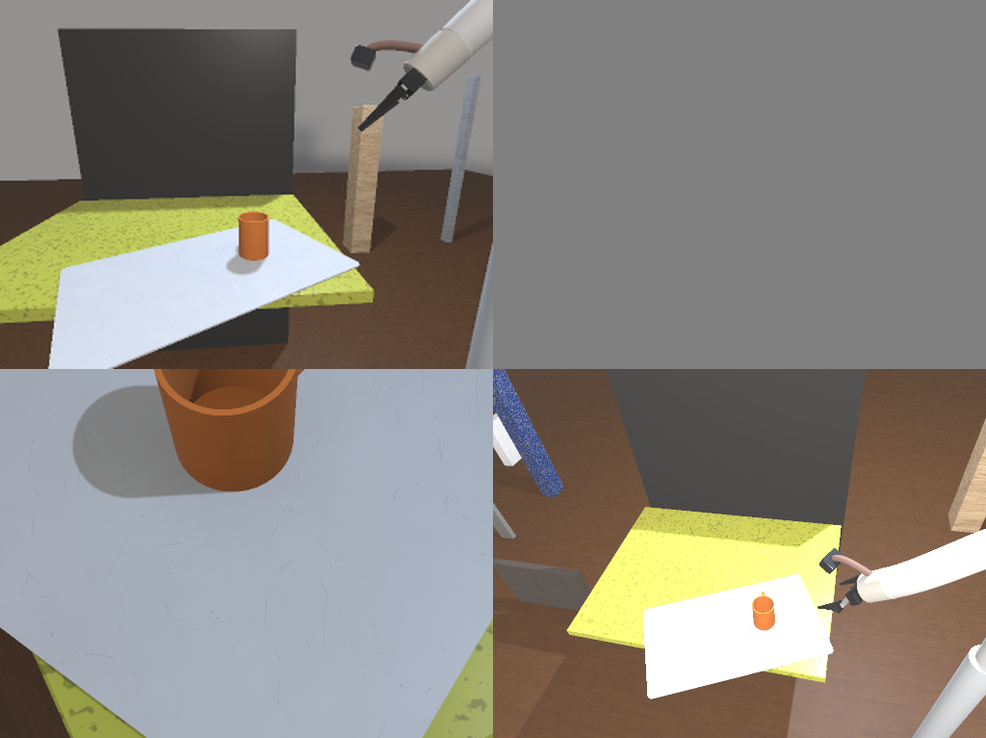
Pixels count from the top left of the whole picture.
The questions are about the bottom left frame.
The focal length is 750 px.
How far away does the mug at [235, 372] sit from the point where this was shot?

around 15.9in

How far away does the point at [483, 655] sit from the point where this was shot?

around 14.7in

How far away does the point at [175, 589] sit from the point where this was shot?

around 15.2in

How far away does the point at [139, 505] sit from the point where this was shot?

around 15.8in

